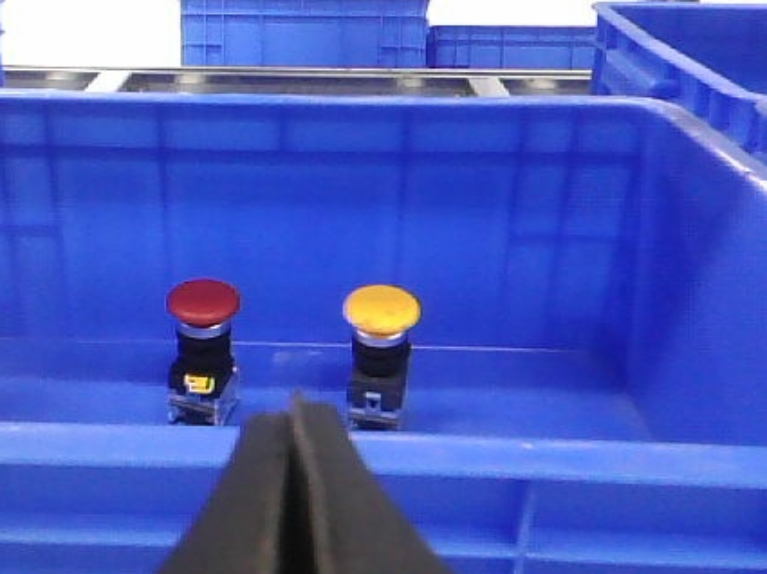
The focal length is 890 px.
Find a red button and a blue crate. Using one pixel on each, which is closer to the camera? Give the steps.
Red button: pixel (197, 302), depth ≈ 46.2 cm
Blue crate: pixel (230, 31), depth ≈ 154.9 cm
Compare the depths: 46.2 < 154.9
Closer: red button
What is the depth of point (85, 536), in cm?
22.5
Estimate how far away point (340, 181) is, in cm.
51.4
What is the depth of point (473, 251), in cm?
53.0
